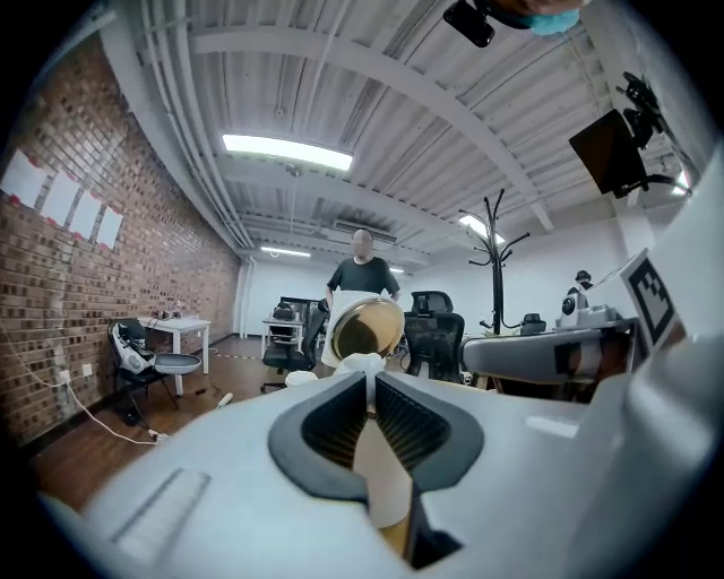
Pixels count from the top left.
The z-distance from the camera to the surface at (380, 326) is 27 centimetres.
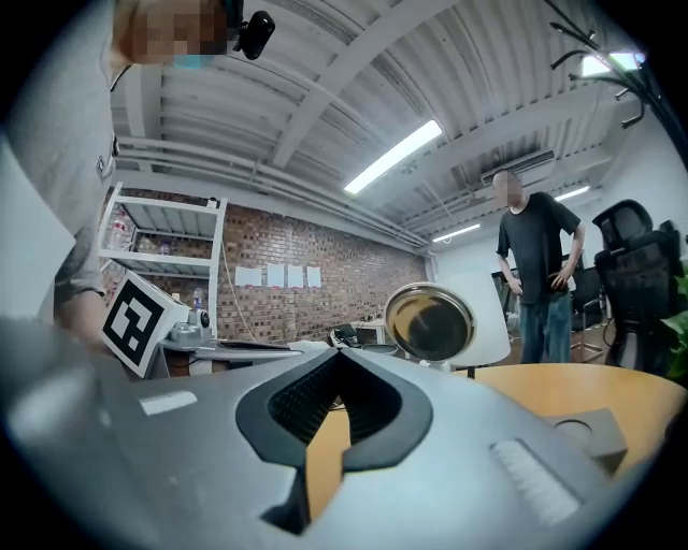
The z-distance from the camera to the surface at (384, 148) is 184 centimetres.
